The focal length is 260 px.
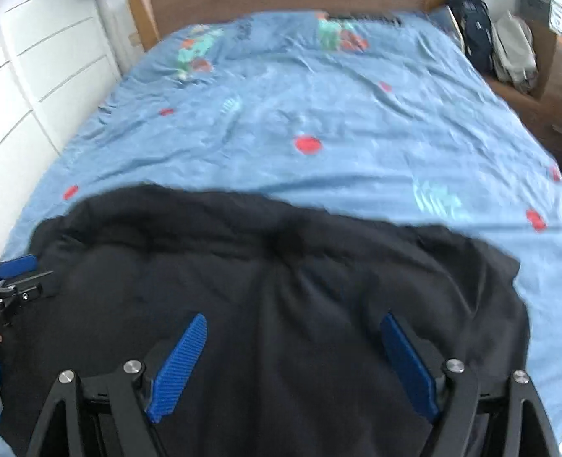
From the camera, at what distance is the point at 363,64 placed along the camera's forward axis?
0.589 metres

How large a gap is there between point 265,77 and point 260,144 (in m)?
0.323

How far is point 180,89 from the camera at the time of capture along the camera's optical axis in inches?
25.75

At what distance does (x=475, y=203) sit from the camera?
0.907 feet

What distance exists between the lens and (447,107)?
426 mm

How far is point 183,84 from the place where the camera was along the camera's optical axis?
2.242ft

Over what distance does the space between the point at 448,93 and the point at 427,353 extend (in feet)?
2.151

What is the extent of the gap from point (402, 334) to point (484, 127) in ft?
1.779

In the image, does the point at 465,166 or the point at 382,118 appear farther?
the point at 382,118

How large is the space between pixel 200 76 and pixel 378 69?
531mm

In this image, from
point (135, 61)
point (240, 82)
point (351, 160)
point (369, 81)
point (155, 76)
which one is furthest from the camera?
point (135, 61)

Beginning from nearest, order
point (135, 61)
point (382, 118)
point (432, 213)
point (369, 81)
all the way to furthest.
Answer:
point (432, 213)
point (382, 118)
point (369, 81)
point (135, 61)

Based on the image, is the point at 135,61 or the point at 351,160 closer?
the point at 351,160

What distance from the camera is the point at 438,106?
1.403 feet

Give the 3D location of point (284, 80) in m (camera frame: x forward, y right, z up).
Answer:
(0.557, 0.004, 0.361)

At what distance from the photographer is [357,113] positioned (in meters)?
0.421

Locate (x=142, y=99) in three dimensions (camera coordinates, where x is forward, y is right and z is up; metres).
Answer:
(0.684, -0.453, 0.424)

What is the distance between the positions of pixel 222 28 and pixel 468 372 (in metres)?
1.175

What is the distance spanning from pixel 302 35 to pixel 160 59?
1.847 feet

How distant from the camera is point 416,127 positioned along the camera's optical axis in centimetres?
38.2

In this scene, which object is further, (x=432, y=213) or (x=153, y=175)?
(x=153, y=175)

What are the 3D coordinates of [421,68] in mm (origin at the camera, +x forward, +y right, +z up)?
(567, 398, 477)

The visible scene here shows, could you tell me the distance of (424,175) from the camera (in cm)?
31.6
